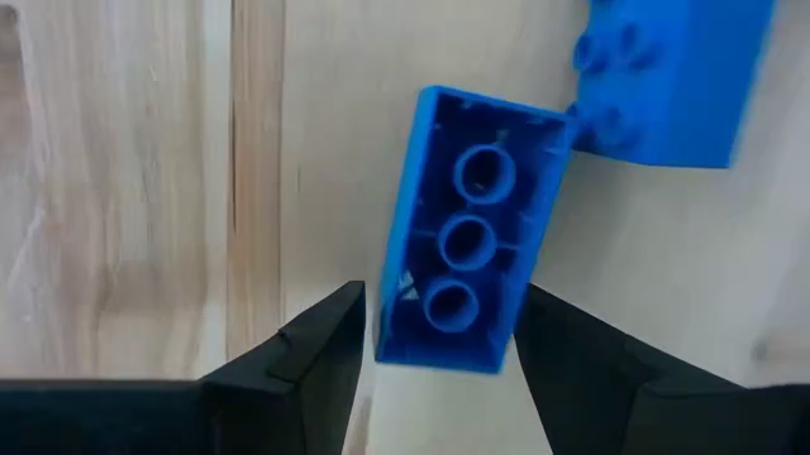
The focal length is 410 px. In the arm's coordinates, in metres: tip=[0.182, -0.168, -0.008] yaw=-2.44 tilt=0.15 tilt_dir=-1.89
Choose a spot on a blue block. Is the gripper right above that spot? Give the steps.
Blue block: pixel (465, 234)
Going straight down, the gripper lands at: (445, 302)
Offset right in the image ≈ 0.002 m
Offset up in the image ≈ 0.021 m
Image right, in the arm's axes = (cos(yaw), sin(yaw)) = (cos(-2.44), sin(-2.44)) = (-0.764, -0.645)
Image up, in the arm's axes = (-sin(yaw), cos(yaw)) = (0.645, -0.764)
Move = offset right * image right + offset up * image up = 0.002 * (-0.764, -0.645) + 0.021 * (0.645, -0.764) = (0.012, -0.017) m
Goal = tip + move = (0.182, -0.168) + (0.012, -0.017) = (0.194, -0.185) m
Distance to move = sqrt(0.012^2 + (-0.017)^2) = 0.021 m
Lined up (within 0.02 m)? 0.021 >= 0.02, so no
